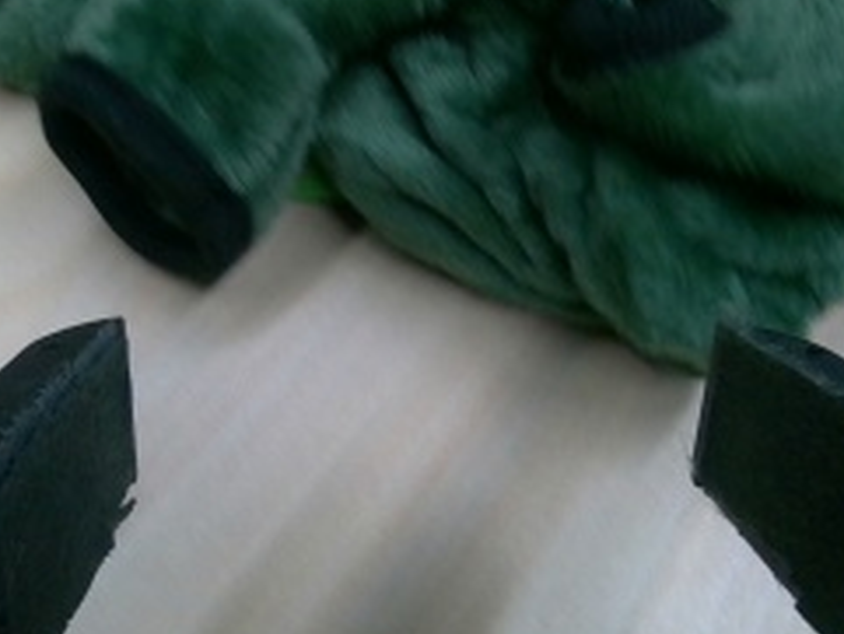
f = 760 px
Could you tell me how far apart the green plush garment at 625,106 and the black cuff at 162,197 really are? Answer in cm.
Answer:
8.5cm
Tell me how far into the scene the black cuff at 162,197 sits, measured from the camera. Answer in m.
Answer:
0.145m
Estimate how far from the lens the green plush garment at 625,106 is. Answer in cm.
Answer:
12.8cm
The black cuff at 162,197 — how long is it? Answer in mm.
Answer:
47mm
